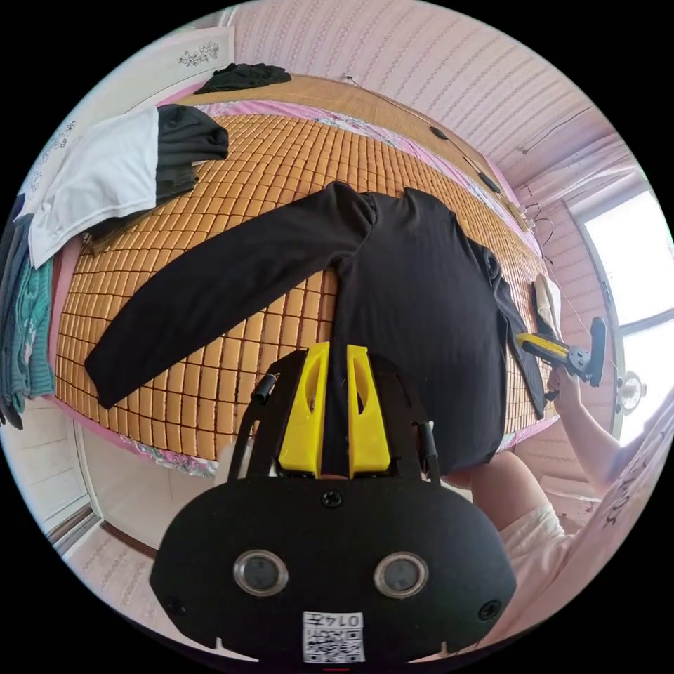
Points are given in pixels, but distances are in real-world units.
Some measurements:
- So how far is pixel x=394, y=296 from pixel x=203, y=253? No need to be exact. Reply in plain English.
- It comes to 31 centimeters.
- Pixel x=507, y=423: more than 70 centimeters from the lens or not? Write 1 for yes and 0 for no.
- 0
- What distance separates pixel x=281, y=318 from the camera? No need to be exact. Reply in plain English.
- 26 centimeters from the camera.
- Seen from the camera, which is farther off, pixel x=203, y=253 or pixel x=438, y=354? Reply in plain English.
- My answer is pixel x=438, y=354.
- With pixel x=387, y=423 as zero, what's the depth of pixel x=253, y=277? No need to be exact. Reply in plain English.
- Depth difference is 17 centimeters.
